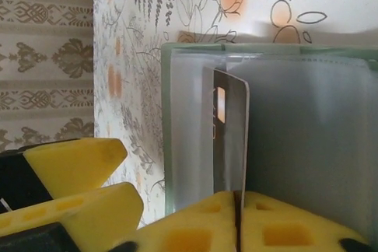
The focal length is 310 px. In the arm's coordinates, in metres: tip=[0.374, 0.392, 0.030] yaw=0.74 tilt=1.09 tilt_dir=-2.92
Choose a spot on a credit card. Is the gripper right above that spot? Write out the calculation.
Credit card: pixel (232, 137)
Where the gripper would land: (276, 196)
Error right in the image ≈ -0.012 m
Error up in the image ≈ 0.020 m
Image right, in the arm's axes = (cos(yaw), sin(yaw)) = (cos(0.74), sin(0.74)) = (0.738, 0.674)
Image up, in the arm's axes = (-sin(yaw), cos(yaw)) = (-0.674, 0.738)
Move = error right × image right + error up × image up = -0.012 × (0.738, 0.674) + 0.020 × (-0.674, 0.738) = (-0.022, 0.007) m
New position = tip + move = (0.374, 0.392) + (-0.022, 0.007) = (0.352, 0.399) m
Length of the move = √((-0.022)² + 0.007²) = 0.023 m
Lined up (within 0.02 m)? 0.023 ≥ 0.02, so no
